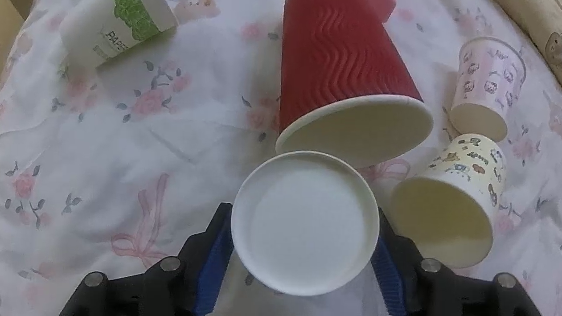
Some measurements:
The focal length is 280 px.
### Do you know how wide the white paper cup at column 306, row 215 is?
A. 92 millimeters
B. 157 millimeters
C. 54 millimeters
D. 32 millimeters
C.

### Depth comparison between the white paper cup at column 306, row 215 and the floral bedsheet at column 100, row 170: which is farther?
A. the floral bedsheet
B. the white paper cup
A.

